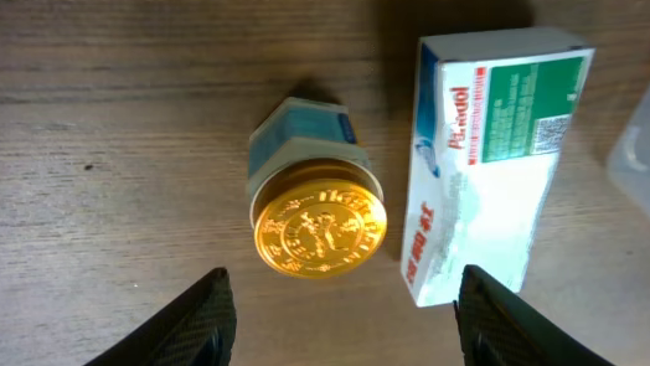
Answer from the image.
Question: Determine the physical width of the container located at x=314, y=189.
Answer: About 3.7 centimetres.

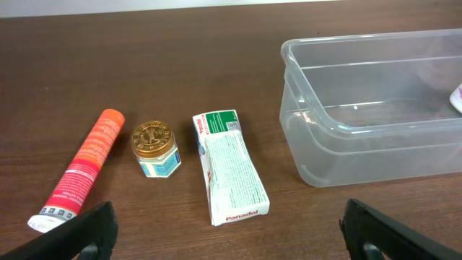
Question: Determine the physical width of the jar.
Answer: About 3.8 centimetres.

